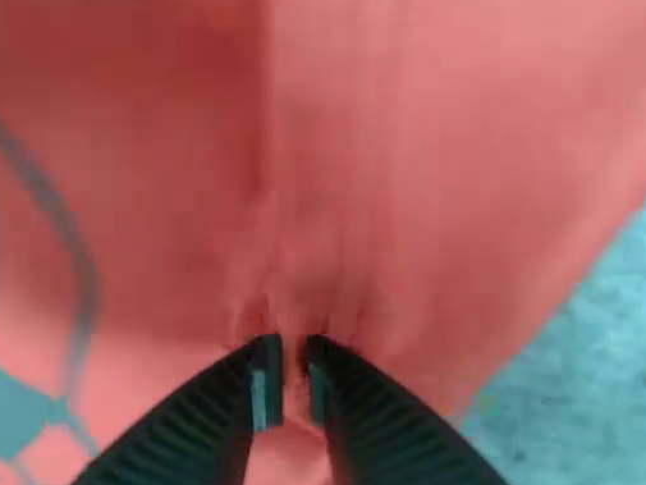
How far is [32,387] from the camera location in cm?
12.8

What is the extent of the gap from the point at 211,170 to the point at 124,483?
58 mm

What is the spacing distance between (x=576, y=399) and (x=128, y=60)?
5.06 inches

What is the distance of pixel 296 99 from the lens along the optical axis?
0.354 feet

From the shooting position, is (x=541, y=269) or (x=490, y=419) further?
(x=490, y=419)

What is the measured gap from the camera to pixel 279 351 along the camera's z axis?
0.125 m

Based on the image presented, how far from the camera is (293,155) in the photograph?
0.112m

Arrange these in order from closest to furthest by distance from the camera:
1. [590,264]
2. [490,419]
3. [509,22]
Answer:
1. [509,22]
2. [590,264]
3. [490,419]

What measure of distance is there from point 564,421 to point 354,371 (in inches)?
2.64

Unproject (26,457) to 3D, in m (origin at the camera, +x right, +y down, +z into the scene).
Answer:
(-0.070, 0.051, 0.134)

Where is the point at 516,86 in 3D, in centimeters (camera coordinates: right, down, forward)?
(3.6, -2.9, 10.9)

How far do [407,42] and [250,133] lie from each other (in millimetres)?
33

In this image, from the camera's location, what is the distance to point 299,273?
0.399 feet

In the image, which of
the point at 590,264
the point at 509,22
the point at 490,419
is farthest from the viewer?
the point at 490,419

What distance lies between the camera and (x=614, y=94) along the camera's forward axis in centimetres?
10.9

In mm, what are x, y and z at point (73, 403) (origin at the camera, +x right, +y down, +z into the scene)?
(-57, 37, 130)

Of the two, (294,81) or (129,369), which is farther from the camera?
(129,369)

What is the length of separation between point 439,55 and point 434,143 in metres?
0.016

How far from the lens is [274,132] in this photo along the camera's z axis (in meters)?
0.110

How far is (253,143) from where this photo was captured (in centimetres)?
11.1

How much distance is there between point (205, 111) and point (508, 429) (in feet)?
0.355

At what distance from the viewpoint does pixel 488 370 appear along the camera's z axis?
0.444 feet
